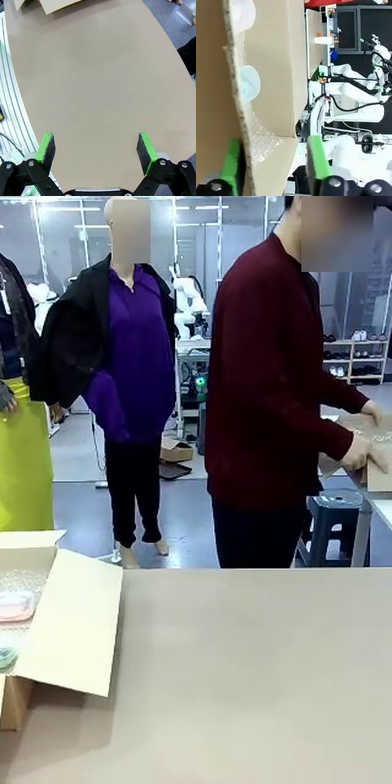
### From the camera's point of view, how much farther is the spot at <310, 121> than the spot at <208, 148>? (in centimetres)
~214.2cm

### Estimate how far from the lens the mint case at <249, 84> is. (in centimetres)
~42.8cm

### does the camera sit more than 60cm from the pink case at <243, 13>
no

